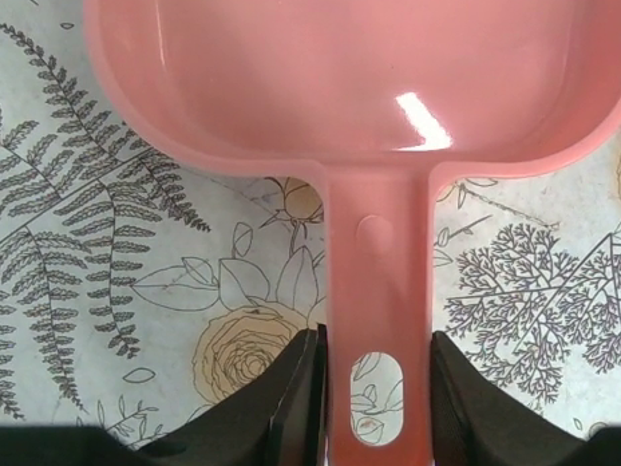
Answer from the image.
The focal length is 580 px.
I'd like the distance from the camera to pixel [2, 453]. Report lengths in centimetres. Round it. Number only. 4
Need depth of pixel [471, 217] from the camera. Report lengths in centimetres. Round it. Number only. 18
For this image, is pixel [605, 78] less than 29 centimeters away from the camera? Yes
Guess how far pixel [153, 85] is from the lens. Report lengths in centimetres. Round it. Number only. 15
